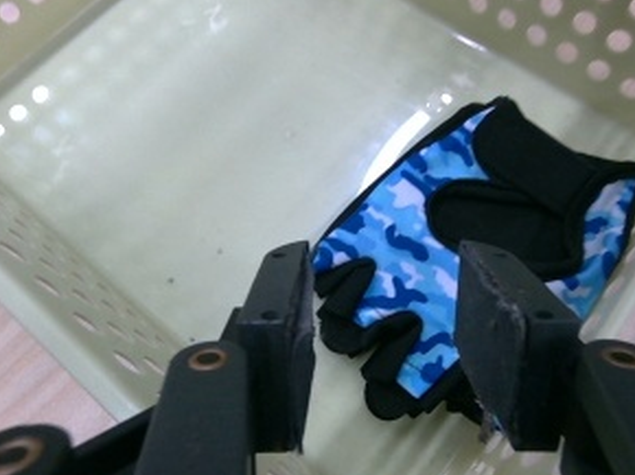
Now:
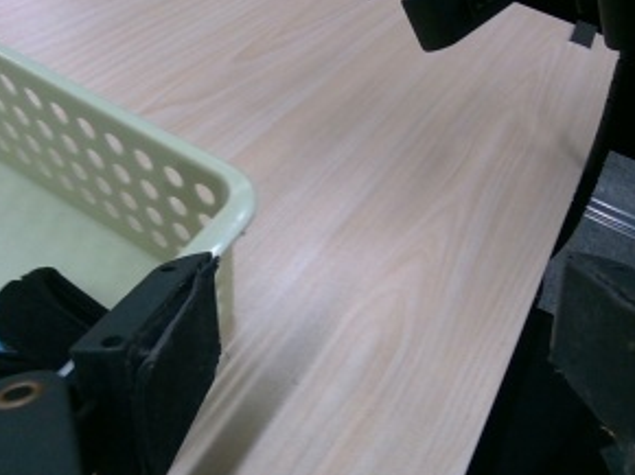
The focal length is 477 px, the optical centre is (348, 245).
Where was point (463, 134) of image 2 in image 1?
out of view
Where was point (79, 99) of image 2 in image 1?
out of view
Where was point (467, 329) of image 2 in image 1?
out of view
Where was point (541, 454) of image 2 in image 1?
out of view
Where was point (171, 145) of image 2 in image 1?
out of view
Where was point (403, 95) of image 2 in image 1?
out of view
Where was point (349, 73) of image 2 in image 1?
out of view
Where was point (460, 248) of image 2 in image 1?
out of view
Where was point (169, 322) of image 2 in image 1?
on the gripper
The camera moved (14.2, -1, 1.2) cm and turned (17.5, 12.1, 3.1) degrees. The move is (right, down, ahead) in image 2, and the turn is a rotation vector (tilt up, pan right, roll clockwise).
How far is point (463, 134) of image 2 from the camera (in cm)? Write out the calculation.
Same point in image 1: out of view, so can't triangulate
Estimated depth ~ 33.4 cm
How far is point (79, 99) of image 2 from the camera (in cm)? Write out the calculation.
Same point in image 1: out of view, so can't triangulate
Estimated depth ~ 18.0 cm
